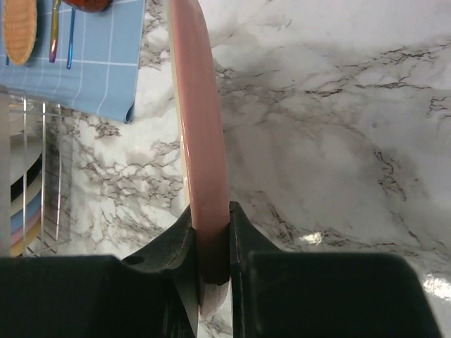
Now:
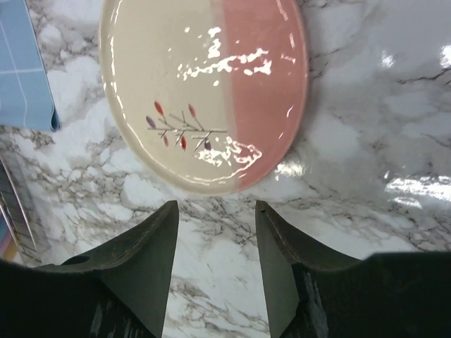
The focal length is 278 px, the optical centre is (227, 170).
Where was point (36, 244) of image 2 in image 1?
[58, 235]
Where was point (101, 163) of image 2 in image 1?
[162, 163]
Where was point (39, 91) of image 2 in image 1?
[123, 84]
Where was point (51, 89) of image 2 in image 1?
[138, 84]
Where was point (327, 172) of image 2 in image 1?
[436, 220]
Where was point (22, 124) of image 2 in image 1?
[95, 111]
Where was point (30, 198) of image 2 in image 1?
[69, 185]
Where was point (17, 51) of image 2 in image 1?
[117, 46]
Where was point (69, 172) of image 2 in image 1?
[123, 166]
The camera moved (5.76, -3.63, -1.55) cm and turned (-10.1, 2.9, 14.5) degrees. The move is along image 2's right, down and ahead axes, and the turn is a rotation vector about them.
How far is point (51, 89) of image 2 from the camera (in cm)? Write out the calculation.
In image 1: (138, 84)
Lens distortion: small
Corrected for the turn = (138, 84) rotated by (10.1, -2.9, -14.5) degrees = (89, 55)
Parallax in x = 89 - 51 = 38 px
Pixels from centre = 89 - 227 = -138 px
Depth = (focal length × move right - pixels from centre × move ahead) / parallax = (278 × 5.76 - (-138) × (-1.55)) / 38 = (1601.28 - 213.9) / 38 = 1387.38 / 38 = 36.5 cm
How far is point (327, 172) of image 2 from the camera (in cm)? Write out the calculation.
In image 1: (436, 220)
Lens distortion: small
Corrected for the turn = (436, 220) rotated by (10.1, -2.9, -14.5) degrees = (414, 120)
Parallax in x = 414 - 327 = 87 px
Pixels from centre = 414 - 227 = 187 px
Depth = (focal length × move right - pixels from centre × move ahead) / parallax = (278 × 5.76 - 187 × (-1.55)) / 87 = (1601.28 - (-289.85)) / 87 = 1891.13 / 87 = 21.7 cm
